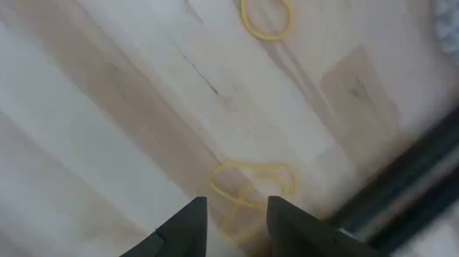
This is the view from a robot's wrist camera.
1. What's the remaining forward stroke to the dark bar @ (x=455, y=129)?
15 centimetres
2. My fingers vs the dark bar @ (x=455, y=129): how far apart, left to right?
21 centimetres to the right
